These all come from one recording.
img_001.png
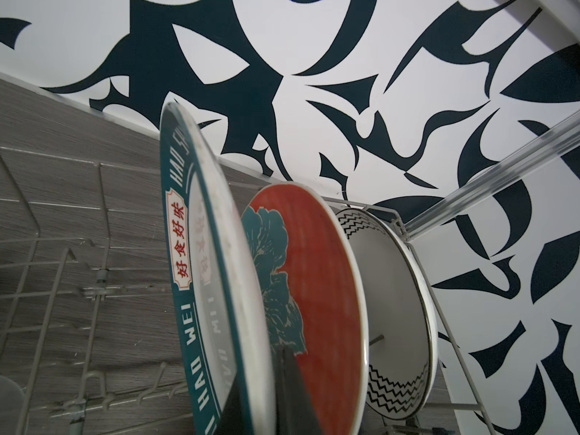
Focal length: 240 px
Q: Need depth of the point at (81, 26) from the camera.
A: Around 32.9 centimeters.
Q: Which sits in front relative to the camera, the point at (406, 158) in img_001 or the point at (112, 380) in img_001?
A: The point at (112, 380) in img_001.
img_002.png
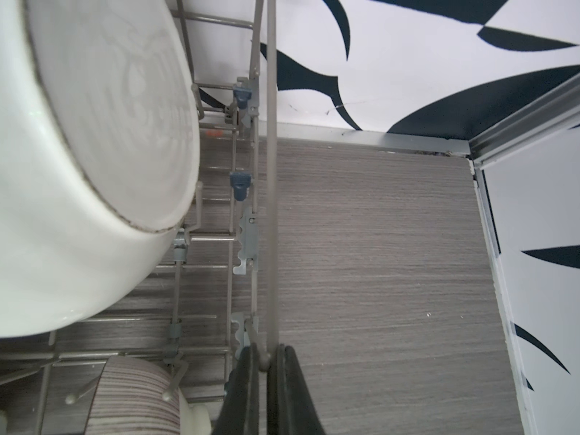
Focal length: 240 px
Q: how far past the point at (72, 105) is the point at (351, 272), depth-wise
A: Around 21.5 centimeters.
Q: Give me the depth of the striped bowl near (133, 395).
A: Around 12.9 centimeters.
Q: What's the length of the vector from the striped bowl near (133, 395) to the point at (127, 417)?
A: Around 0.9 centimeters.
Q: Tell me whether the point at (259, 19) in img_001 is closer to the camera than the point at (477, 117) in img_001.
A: Yes.
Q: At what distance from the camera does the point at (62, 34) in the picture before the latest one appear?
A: Around 33.2 centimeters.
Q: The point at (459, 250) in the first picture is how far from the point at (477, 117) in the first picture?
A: Around 27.4 centimeters.
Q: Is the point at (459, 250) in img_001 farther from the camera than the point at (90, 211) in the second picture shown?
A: Yes.
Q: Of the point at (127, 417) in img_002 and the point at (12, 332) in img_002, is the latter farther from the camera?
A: No.
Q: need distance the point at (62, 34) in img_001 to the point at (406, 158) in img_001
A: Around 61.7 centimeters.
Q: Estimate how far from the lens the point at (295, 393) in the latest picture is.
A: Around 6.9 centimeters.
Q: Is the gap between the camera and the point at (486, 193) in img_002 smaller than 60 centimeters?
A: Yes.
